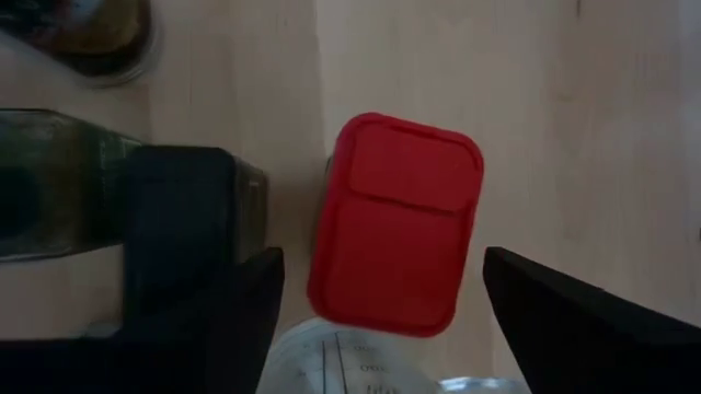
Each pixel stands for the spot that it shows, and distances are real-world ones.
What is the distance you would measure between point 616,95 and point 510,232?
4.09 inches

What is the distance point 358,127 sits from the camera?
109 mm

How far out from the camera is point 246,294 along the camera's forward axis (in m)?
0.076

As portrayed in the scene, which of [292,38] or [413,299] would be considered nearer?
[413,299]

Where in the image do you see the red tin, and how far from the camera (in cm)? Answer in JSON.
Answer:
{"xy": [395, 223], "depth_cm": 10.8}

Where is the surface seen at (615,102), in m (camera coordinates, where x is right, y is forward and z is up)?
(0.154, 0.206, 0.058)

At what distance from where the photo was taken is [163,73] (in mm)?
179

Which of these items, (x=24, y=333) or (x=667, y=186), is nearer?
(x=24, y=333)

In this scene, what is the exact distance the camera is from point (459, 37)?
0.196 meters

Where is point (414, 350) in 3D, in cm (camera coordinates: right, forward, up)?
(3.3, 19.1, -8.1)

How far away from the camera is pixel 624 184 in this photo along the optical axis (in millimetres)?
206

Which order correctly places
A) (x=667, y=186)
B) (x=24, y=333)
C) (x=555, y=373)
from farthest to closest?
(x=667, y=186) → (x=24, y=333) → (x=555, y=373)

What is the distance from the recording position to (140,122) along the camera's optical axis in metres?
0.177

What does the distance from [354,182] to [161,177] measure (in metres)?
0.053

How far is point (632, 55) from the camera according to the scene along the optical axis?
0.208 metres

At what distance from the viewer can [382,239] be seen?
0.106 metres

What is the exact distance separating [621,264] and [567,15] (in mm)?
148
